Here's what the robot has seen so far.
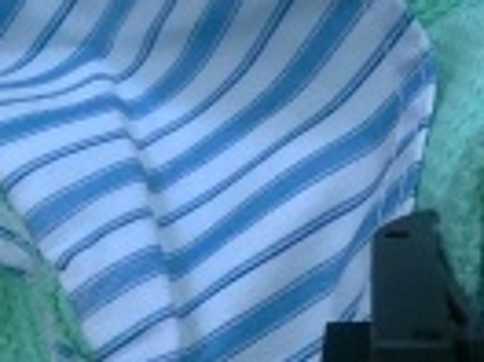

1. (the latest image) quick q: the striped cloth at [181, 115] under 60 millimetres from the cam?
no
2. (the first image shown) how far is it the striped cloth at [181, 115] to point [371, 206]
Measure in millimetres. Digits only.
33
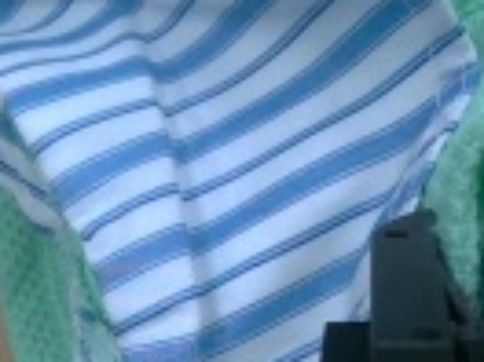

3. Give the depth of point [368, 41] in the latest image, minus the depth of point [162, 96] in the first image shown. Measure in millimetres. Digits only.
-21
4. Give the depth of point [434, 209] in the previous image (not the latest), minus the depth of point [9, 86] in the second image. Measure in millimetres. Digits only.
-32
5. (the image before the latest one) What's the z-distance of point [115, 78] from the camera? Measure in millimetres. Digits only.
128
